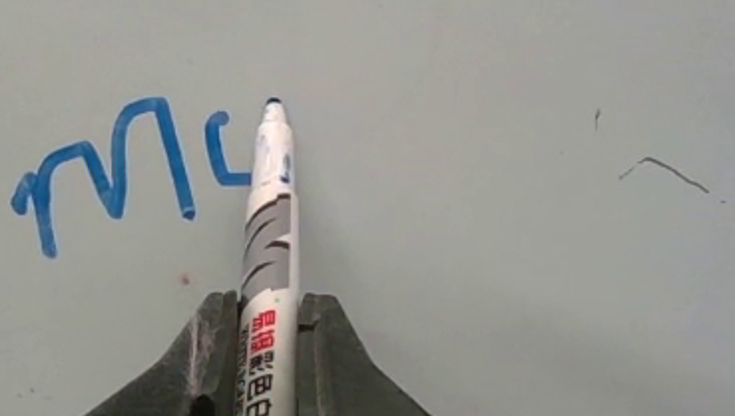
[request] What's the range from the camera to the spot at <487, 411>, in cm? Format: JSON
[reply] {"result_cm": 20.6}
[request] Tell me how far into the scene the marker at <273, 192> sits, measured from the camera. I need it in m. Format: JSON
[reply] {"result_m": 0.165}
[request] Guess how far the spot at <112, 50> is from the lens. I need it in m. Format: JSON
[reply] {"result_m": 0.174}
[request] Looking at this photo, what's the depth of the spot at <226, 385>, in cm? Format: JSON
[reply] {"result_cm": 10.5}
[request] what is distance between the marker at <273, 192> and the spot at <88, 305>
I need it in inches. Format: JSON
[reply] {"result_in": 2.2}
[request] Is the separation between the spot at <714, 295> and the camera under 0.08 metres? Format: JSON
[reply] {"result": false}
